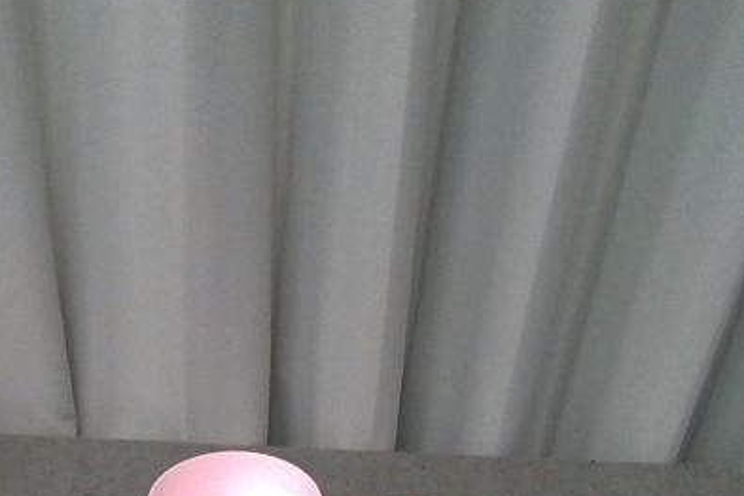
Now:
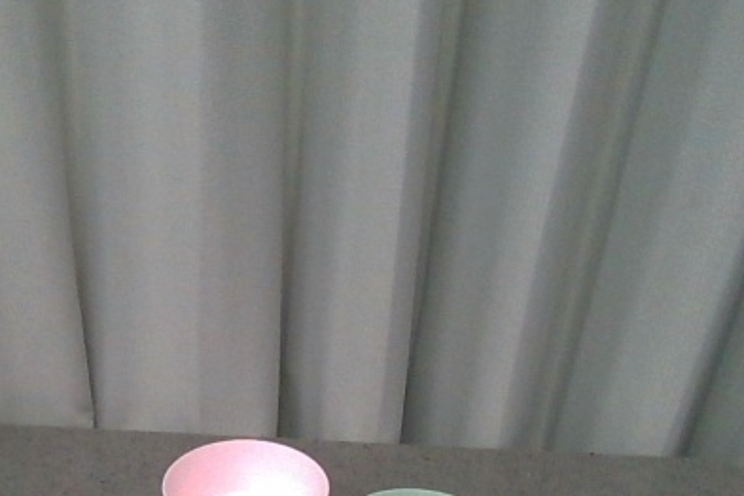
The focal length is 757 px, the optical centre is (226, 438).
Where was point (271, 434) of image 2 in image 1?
[262, 442]
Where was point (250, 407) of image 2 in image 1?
[240, 414]
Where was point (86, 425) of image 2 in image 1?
[68, 433]
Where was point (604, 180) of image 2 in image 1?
[607, 178]
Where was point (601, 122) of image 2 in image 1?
[604, 117]
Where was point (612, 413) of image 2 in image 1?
[613, 419]
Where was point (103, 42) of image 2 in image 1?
[81, 34]
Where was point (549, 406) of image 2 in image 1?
[549, 411]
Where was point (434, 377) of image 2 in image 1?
[430, 382]
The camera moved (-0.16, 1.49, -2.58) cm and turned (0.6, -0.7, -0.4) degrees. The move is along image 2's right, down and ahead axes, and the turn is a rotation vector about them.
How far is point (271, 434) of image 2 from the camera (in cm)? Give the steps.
Match in image 1: (262, 442)
Lens distortion: small
Corrected for the turn = (262, 442) rotated by (-0.6, 0.7, 0.4) degrees = (271, 450)
Parallax in y = 450 - 434 = 16 px
Pixels from centre = 450 - 438 = 12 px
Depth = (focal length × move down - pixels from centre × move ahead) / parallax = (757 × 1.49 - 12 × (-2.58)) / 16 = (1127.93 - (-30.96)) / 16 = 1158.89 / 16 = 72.4 cm
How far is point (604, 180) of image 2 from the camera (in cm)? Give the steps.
Match in image 1: (607, 178)
Lens distortion: small
Corrected for the turn = (607, 178) rotated by (-0.6, 0.7, 0.4) degrees = (619, 188)
Parallax in x = 619 - 604 = 15 px
Pixels from centre = 619 - 226 = 393 px
Depth = (focal length × move right - pixels from centre × move ahead) / parallax = (757 × (-0.16) - 393 × (-2.58)) / 15 = (-121.12 - (-1013.94)) / 15 = 892.82 / 15 = 59.5 cm
